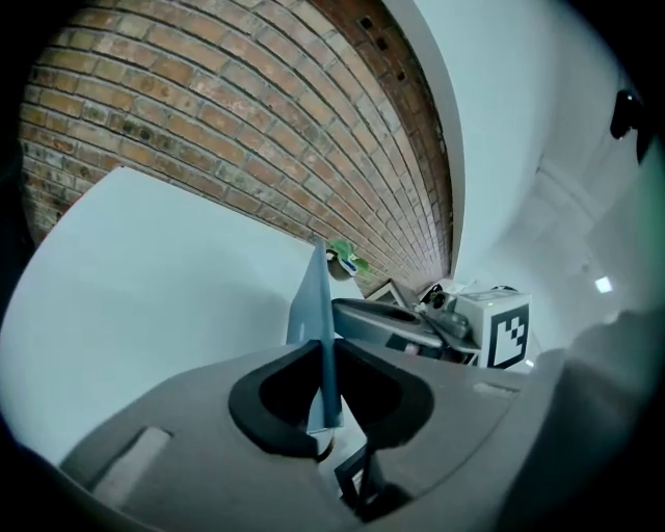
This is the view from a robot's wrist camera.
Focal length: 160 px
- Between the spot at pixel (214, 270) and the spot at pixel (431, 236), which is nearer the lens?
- Between the spot at pixel (214, 270) and the spot at pixel (431, 236), the nearer to the camera turns out to be the spot at pixel (214, 270).
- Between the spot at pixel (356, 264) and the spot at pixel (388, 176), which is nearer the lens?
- Between the spot at pixel (356, 264) and the spot at pixel (388, 176), the nearer to the camera turns out to be the spot at pixel (356, 264).
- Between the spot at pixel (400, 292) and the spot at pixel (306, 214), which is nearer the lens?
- Between the spot at pixel (400, 292) and the spot at pixel (306, 214), the nearer to the camera turns out to be the spot at pixel (306, 214).
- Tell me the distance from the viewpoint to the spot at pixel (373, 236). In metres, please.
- The photo places the spot at pixel (373, 236) at a depth of 0.849 m.
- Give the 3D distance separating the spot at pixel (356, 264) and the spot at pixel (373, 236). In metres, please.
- distance from the spot at pixel (356, 264) to the spot at pixel (373, 236) is roughly 0.445 m
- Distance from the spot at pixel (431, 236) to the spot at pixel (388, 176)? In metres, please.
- The segment joining the spot at pixel (388, 176) and the spot at pixel (431, 236) has a length of 0.810 m.
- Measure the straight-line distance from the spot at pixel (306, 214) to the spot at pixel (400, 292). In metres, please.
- The distance separating the spot at pixel (306, 214) and the spot at pixel (400, 292) is roughly 1.169 m.
